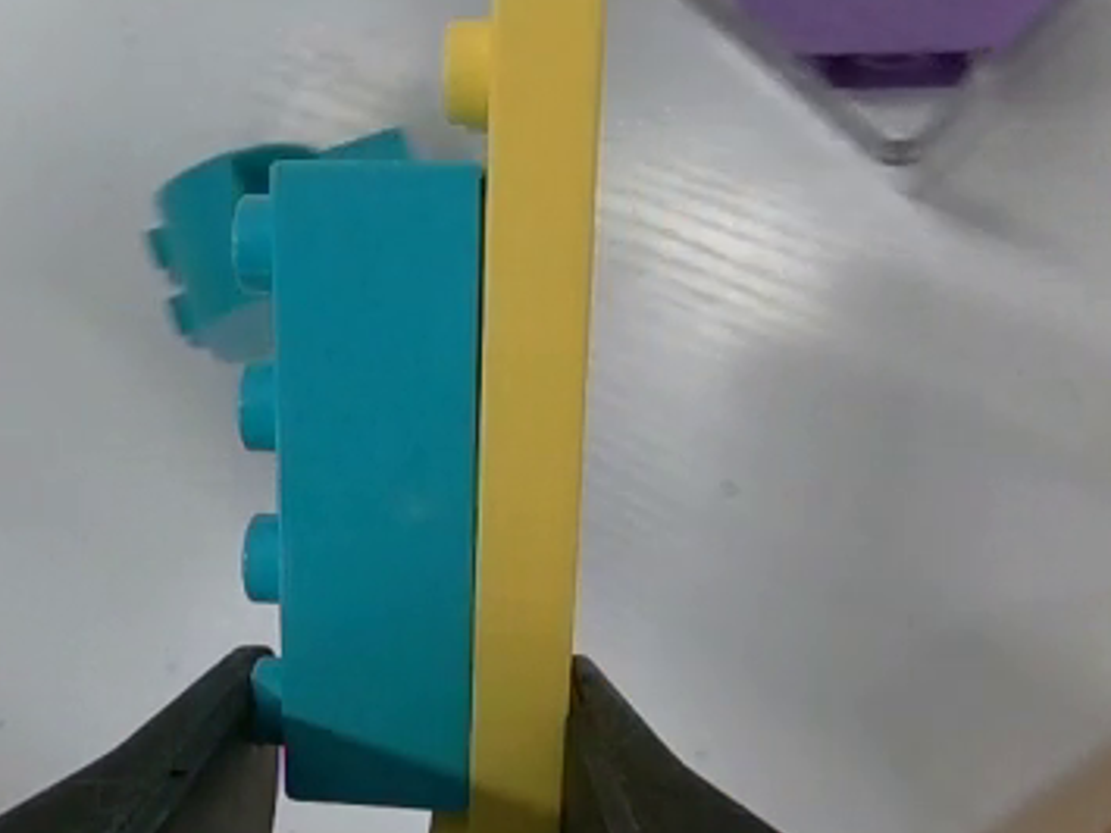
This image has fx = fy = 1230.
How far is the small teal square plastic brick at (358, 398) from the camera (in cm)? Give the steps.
Actual size ≈ 6.2 cm
Endpoints: (358, 164), (358, 803)
Size in pixels = 803 − 164 = 639 px
Distance = focal length × actual size ÷ size in pixels = 1230 × 6.2 ÷ 639 = 11.9 cm
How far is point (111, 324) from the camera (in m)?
0.34
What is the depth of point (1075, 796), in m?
0.26
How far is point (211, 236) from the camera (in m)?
0.26
